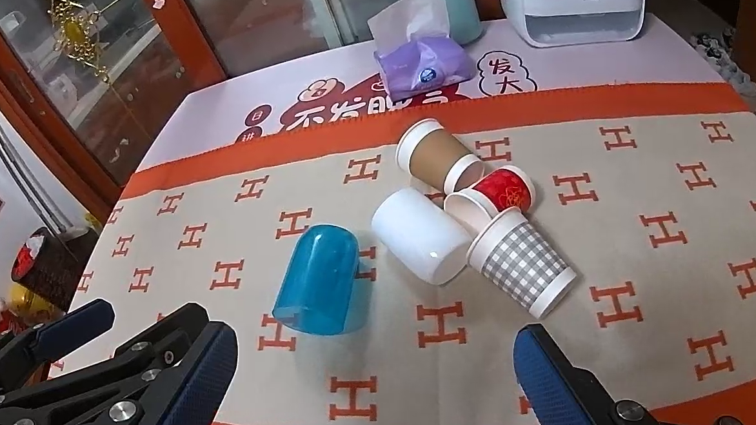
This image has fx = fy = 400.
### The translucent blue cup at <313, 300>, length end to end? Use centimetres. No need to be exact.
12 cm

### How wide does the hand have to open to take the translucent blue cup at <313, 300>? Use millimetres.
70 mm

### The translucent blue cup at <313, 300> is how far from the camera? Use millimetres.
374 mm

